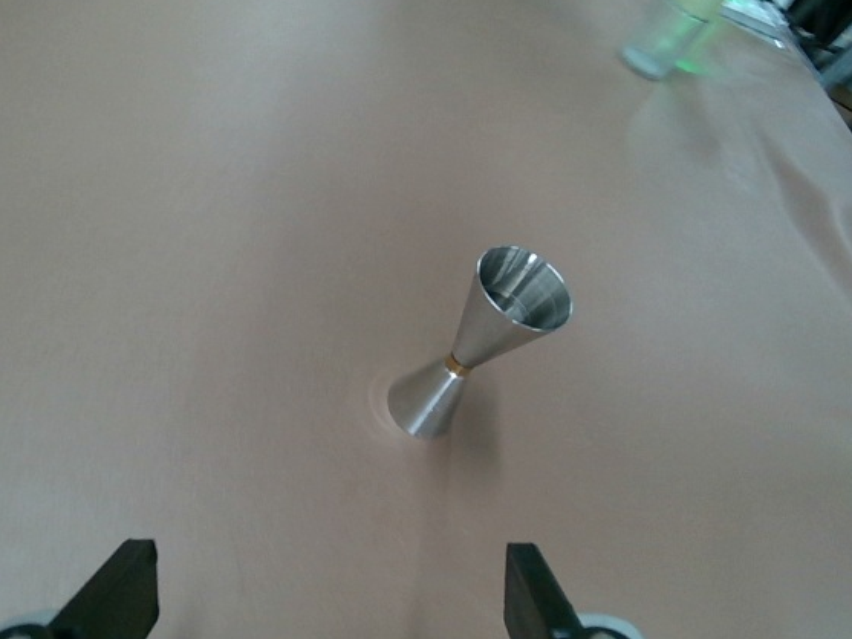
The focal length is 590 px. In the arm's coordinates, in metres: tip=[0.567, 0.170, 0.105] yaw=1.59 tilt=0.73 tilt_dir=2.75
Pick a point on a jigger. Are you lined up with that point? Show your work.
Jigger: pixel (520, 300)
Where the gripper would land if lowered straight down: (259, 609)
Gap right in the image: about 0.096 m
Gap up in the image: about 0.126 m
Image right, in the arm's axes = (cos(yaw), sin(yaw)) = (cos(1.59), sin(1.59)) = (-0.019, 1.000)
Image up, in the arm's axes = (-sin(yaw), cos(yaw)) = (-1.000, -0.019)
Move = gap right * image right + gap up * image up = 0.096 * (-0.019, 1.000) + 0.126 * (-1.000, -0.019) = (-0.128, 0.094) m
New position = tip + move = (0.567, 0.170) + (-0.128, 0.094) = (0.439, 0.264) m
Length of the move = sqrt((-0.128)^2 + 0.094^2) = 0.159 m
Lined up (within 0.02 m)? 0.159 >= 0.02, so no
